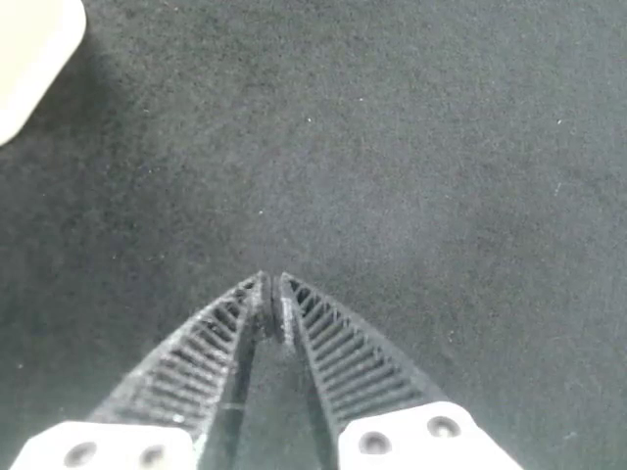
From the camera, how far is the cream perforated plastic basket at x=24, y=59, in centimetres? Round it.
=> Around 15 cm.
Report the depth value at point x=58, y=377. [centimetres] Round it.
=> Point x=58, y=377 sits about 14 cm away.
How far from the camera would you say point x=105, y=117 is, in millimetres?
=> 157 mm or so.
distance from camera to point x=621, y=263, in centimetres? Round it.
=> That's 21 cm.
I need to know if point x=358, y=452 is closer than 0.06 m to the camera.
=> no
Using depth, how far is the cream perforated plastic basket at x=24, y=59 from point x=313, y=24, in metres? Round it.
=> It's about 0.11 m.
